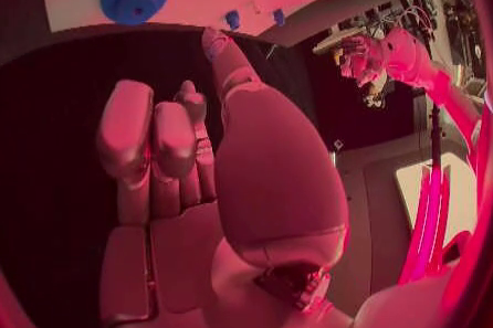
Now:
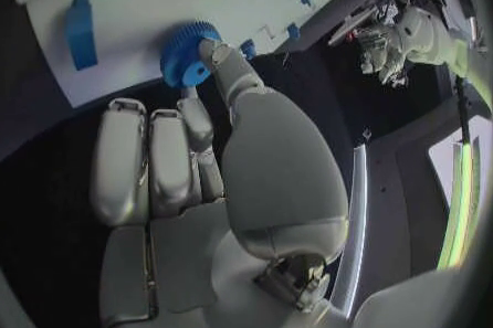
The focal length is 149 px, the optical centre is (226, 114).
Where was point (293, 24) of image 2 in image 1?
[280, 10]
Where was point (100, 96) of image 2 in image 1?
[78, 26]
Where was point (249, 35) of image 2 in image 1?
[235, 5]
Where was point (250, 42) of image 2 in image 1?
[235, 13]
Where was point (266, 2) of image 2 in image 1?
out of view
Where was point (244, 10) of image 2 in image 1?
out of view
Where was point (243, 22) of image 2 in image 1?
out of view
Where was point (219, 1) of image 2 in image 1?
out of view
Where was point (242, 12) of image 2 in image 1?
out of view
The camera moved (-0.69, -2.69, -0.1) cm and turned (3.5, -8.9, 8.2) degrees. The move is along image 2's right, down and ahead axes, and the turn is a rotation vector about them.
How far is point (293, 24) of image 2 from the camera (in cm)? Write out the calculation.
Same point in image 1: (280, 10)
Lens distortion: too large to triangulate
Estimated depth ≈ 24.6 cm
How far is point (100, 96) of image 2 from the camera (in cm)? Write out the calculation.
Same point in image 1: (78, 26)
Lens distortion: too large to triangulate
Estimated depth ≈ 11.6 cm
